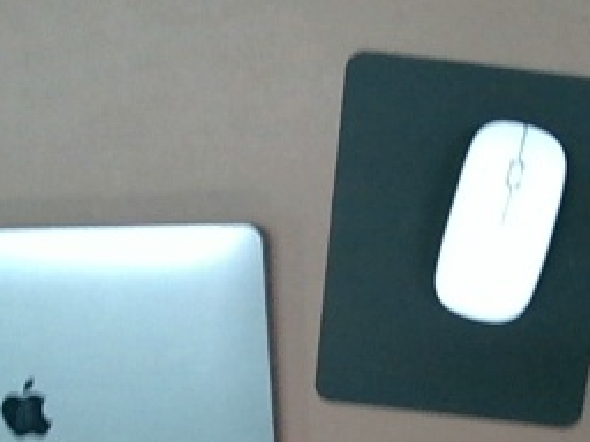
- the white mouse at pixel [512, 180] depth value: 20 inches
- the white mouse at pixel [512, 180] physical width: 2 inches
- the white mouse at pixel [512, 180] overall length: 5 inches
